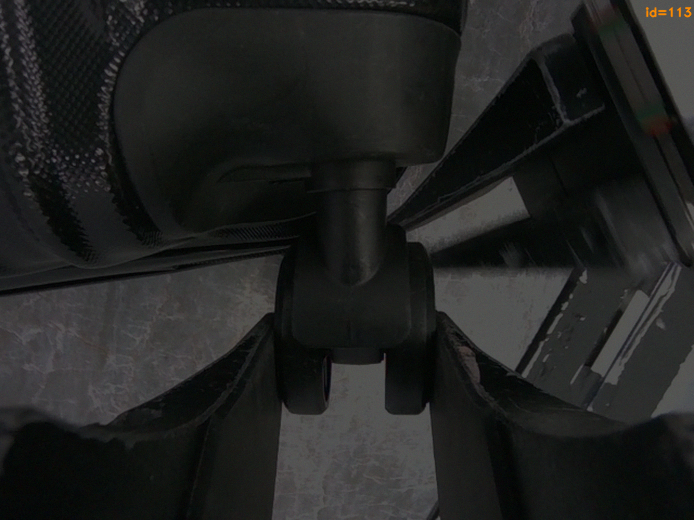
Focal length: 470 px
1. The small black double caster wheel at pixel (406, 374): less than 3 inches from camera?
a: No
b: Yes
a
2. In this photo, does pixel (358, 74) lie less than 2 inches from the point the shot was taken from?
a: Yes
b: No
b
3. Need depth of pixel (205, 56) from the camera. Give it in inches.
4 inches
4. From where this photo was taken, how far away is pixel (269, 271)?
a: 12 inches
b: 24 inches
a
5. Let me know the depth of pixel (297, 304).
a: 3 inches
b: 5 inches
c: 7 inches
b
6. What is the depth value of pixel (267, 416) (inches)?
4 inches
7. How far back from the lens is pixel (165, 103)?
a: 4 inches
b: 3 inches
a
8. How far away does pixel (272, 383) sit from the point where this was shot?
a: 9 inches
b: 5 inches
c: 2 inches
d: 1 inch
b
